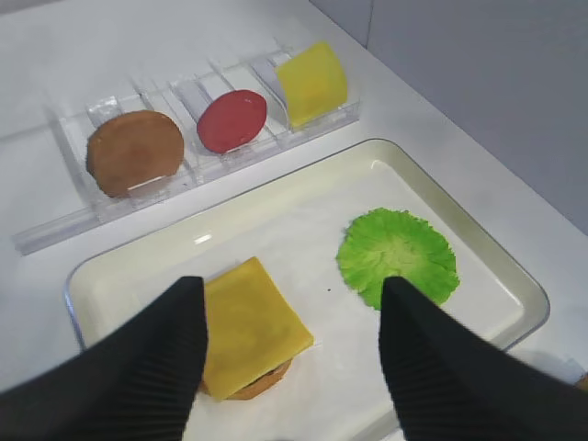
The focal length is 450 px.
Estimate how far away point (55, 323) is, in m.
0.394
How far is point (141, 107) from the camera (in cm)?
57.1
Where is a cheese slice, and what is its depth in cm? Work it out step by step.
Location: (255, 333)
Edges: (210, 282), (266, 373)
Span in pixels = √((266 - 210)² + (373 - 282)²) = 107 px
Real span ≈ 8.9 cm
Distance = focal length × real span / span in pixels = 450 × 8.9 / 107 = 37.4 cm
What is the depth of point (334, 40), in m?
0.684
